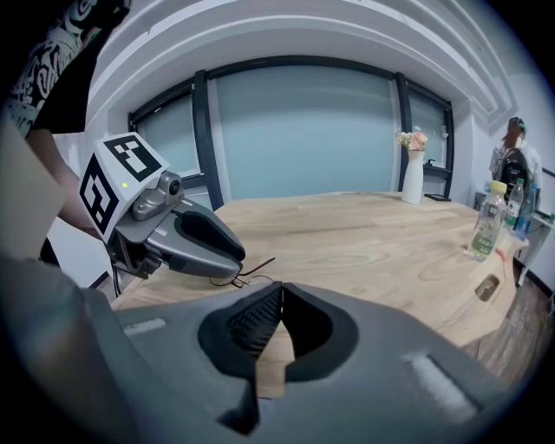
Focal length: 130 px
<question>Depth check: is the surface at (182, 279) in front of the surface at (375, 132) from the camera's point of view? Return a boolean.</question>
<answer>True</answer>
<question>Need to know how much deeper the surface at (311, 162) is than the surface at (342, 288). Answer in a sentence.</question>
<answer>In this image, the surface at (311, 162) is behind the surface at (342, 288) by roughly 22.7 inches.</answer>
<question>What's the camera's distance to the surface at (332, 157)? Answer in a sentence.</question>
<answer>The surface at (332, 157) is at a depth of 28.5 inches.</answer>
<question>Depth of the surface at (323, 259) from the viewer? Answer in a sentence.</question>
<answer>The surface at (323, 259) appears at a camera distance of 8.7 inches.</answer>
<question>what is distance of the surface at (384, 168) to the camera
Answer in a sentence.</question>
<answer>The image puts the surface at (384, 168) at a depth of 28.8 inches.</answer>
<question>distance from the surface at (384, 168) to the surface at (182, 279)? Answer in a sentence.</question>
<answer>The surface at (182, 279) lies at a distance from the surface at (384, 168) of about 45.4 inches.</answer>
